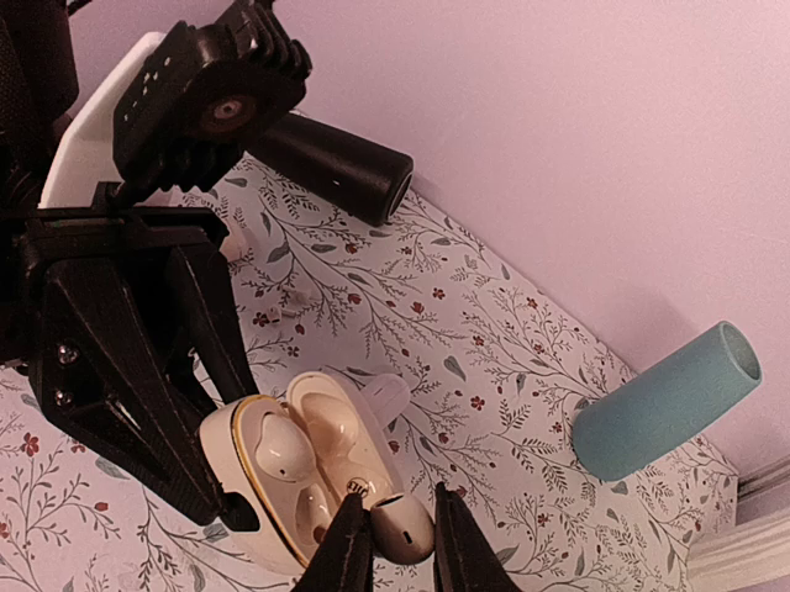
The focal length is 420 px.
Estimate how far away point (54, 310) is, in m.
0.09
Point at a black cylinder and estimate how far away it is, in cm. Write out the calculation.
Position in the image: (352, 172)
Edges: (313, 192), (346, 132)
Size in the image = √((346 - 313)² + (192 - 132)²) = 68 px
True size ≈ 8.4 cm
Depth = focal length · true size / size in the image = 420 · 8.4 / 68 = 51.9 cm
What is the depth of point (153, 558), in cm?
23.1
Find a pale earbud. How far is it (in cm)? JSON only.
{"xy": [401, 521], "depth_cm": 8.3}
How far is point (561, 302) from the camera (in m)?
0.58
